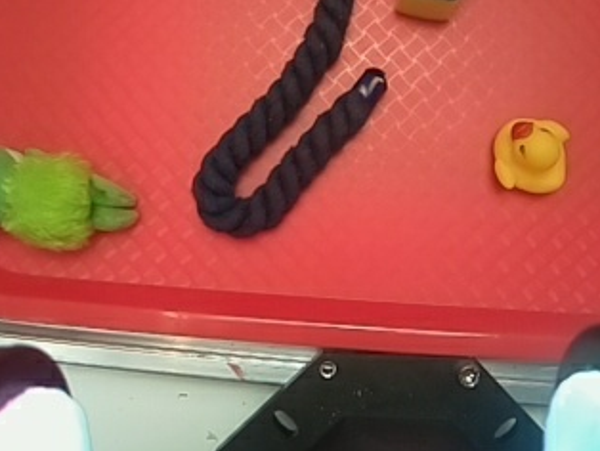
Q1. Any idea how far point (182, 314) is from point (390, 308) (centimeters)? Digits only.
A1. 8.8

Q2. Say the depth of point (530, 264). Give it in centimeters. Digits only.
A2. 27.5

Q3. From where this photo was taken, how far away is point (50, 16) (centimeters)? Digits only.
A3. 28.2

Q4. What distance separates point (425, 50) from point (448, 81) (centimeters)? Digits only.
A4. 1.7

Q5. I need to know if point (425, 50) is closer than 20 centimetres to the camera. Reply YES or NO.
A5. NO

Q6. how far away is point (390, 308) from the camera in this shot
Give it in centimeters. Digits only.
A6. 27.3

